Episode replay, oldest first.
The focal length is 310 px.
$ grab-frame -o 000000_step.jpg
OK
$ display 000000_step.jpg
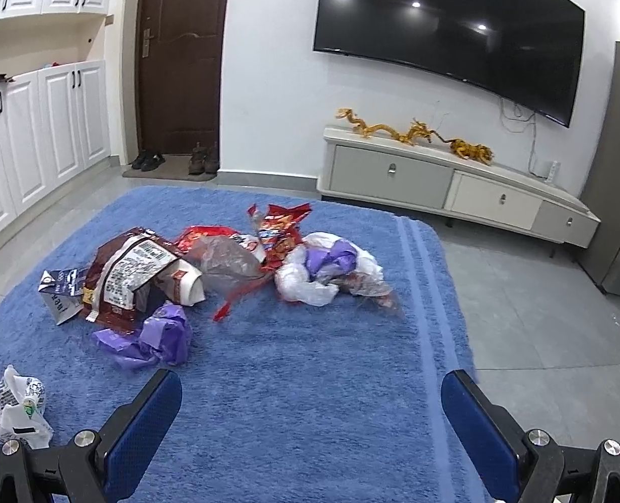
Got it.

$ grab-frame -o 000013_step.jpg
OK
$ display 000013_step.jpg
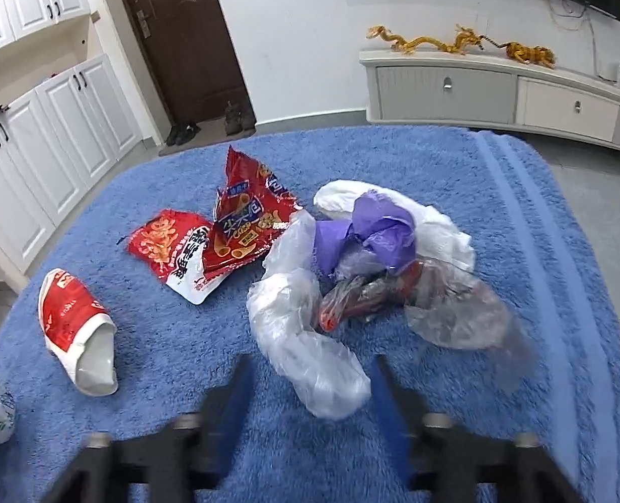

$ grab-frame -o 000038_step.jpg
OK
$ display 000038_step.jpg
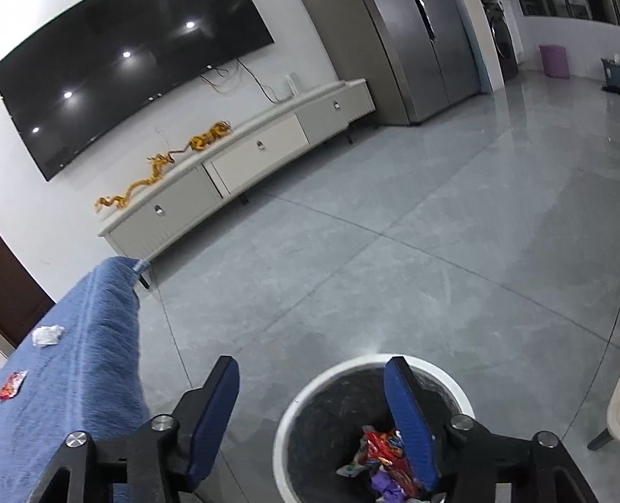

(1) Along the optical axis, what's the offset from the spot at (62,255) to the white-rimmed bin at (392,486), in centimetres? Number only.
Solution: -107.0
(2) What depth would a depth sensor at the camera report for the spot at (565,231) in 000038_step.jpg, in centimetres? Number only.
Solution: 71.5
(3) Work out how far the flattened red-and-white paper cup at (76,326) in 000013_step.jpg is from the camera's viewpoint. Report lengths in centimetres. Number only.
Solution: 14.2
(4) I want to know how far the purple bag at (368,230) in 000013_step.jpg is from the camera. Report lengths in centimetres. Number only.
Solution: 14.0
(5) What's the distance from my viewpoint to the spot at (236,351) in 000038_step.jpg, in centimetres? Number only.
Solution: 88.0
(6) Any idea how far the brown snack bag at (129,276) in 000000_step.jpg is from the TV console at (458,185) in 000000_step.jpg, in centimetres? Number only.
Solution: 150.7
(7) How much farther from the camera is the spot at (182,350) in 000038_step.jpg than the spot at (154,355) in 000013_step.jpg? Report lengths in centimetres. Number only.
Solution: 81.2
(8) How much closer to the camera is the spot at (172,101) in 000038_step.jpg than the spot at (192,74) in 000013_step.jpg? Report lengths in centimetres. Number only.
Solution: 38.4
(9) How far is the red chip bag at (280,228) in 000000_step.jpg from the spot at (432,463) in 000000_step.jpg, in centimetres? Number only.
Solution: 28.5
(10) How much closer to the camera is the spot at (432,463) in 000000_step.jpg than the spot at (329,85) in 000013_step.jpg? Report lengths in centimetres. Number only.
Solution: 117.2
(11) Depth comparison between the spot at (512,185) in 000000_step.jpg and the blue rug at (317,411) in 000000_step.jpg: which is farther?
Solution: spot at (512,185) in 000000_step.jpg
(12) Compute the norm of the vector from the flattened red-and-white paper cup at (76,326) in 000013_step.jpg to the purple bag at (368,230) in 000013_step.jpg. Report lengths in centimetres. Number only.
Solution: 17.4
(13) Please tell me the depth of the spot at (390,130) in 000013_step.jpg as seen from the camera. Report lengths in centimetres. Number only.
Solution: 30.5
